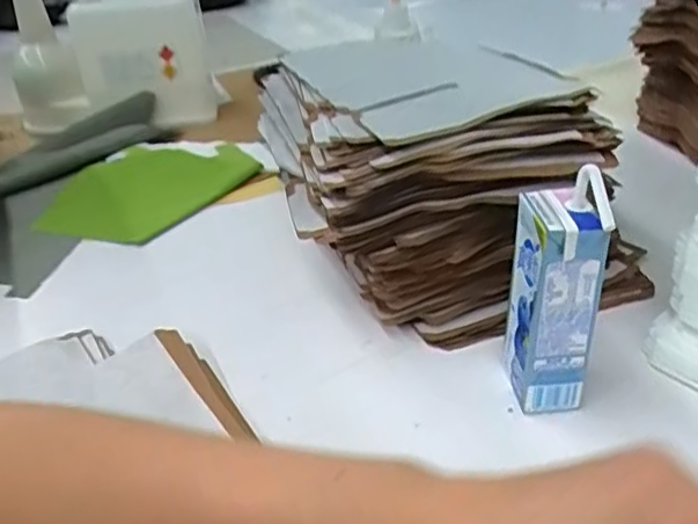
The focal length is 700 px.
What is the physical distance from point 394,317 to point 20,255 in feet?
1.54

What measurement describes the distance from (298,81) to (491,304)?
0.25 metres

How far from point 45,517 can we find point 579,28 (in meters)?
1.28

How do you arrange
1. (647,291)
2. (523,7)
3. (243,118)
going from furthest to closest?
1. (523,7)
2. (243,118)
3. (647,291)

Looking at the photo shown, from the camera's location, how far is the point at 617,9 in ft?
4.29

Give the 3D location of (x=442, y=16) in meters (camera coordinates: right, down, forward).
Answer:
(0.168, -0.440, 1.257)

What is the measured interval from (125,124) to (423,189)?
514 millimetres

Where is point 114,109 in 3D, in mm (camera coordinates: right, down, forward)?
(-301, -195, 899)

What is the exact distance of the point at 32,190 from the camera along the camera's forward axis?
0.75 metres

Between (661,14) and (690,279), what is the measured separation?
1.213 ft

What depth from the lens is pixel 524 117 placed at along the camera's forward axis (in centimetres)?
49.7

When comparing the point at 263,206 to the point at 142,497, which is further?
the point at 263,206

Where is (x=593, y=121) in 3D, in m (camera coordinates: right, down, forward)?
(0.180, -0.104, 0.517)

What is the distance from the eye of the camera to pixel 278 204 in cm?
73.4

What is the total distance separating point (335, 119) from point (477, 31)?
0.83 m

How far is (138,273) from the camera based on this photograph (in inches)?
28.00

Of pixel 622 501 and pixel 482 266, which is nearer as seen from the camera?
pixel 622 501

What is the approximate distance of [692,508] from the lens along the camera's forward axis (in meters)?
0.20

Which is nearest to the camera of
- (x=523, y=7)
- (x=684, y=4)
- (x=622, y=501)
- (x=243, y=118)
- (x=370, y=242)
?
(x=622, y=501)

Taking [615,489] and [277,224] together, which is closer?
[615,489]

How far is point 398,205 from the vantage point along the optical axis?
1.620ft

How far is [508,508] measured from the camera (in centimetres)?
22.2

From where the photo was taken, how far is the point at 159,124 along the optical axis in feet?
2.96
